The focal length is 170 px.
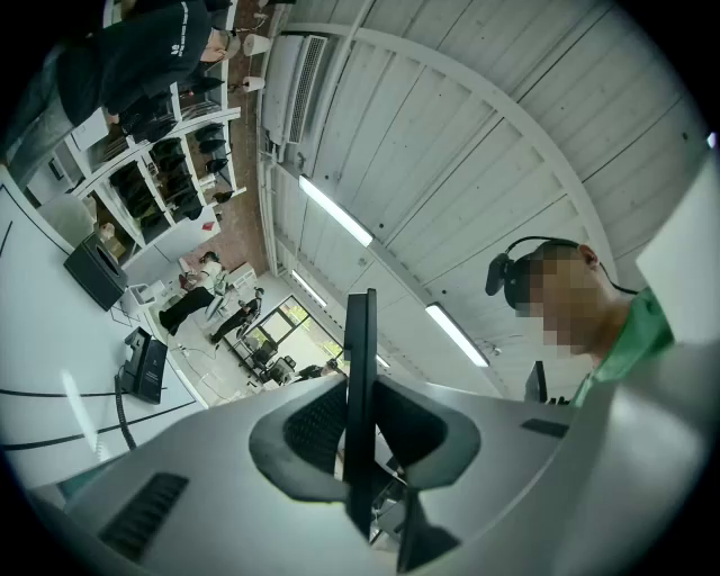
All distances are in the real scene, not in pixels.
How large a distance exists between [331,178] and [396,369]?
15.094 feet

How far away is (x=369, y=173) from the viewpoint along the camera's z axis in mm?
1767

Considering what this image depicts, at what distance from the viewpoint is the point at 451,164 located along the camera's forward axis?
1.216 m

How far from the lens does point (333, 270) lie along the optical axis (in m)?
3.670

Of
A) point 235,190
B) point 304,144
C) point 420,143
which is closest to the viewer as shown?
point 420,143

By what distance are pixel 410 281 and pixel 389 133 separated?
1.763 meters

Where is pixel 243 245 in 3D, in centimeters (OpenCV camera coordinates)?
(-288.3, -106.2, 368.7)

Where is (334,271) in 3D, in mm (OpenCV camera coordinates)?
(-535, -362, 3649)

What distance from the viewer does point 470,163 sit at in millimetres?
1107

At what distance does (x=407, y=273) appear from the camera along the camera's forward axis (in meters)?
2.276

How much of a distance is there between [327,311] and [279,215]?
304.7cm

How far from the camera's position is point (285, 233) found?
13.308ft

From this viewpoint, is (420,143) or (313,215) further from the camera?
(313,215)

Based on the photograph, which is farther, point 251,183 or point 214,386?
point 251,183

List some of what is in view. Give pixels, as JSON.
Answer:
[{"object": "handset", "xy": [360, 372]}]

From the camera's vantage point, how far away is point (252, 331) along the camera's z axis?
4.695 m

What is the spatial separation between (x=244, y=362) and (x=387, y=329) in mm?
4022

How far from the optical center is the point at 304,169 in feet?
7.529
